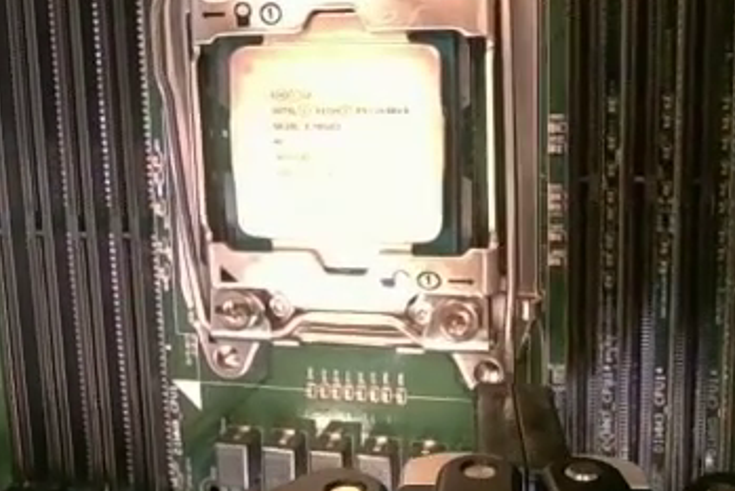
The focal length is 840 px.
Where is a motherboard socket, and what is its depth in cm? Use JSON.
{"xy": [495, 116], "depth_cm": 15.6}
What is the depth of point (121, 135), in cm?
17.3
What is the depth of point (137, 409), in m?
0.181
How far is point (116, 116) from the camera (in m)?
0.172
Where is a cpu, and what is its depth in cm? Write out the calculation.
Pixel: (340, 142)
Opposite edges: (338, 36), (338, 266)
Apparent span = 266 − 36 = 230 px
Real span ≈ 4.5 cm
Distance = focal length × real span / apparent span = 840 × 4.5 / 230 = 16.4 cm
